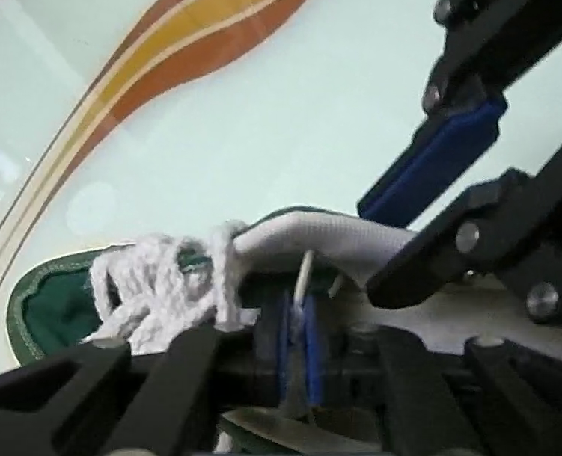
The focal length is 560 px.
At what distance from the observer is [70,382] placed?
3.11 inches

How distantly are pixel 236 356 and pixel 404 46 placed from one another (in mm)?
225

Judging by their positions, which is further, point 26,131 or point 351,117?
point 26,131

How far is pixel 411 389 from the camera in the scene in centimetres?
8.0

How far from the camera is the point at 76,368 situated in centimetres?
8.4

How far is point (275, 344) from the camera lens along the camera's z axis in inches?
4.19

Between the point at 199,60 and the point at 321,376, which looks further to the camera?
the point at 199,60

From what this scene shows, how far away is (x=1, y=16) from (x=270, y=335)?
531mm

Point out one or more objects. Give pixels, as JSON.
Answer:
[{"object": "shoe", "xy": [52, 315]}, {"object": "lace", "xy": [301, 281]}]

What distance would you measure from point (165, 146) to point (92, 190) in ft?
0.163

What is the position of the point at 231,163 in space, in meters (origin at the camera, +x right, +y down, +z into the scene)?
(-0.025, -0.032, 0.278)

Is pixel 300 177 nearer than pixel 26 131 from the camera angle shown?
Yes

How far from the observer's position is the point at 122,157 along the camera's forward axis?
12.13 inches

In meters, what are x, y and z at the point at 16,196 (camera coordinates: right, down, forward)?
(-0.168, -0.017, 0.326)

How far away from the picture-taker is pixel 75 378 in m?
0.081

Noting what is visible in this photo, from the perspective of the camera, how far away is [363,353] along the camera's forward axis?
105 mm

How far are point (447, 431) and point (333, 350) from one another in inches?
1.61

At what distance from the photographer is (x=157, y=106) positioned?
32.0cm
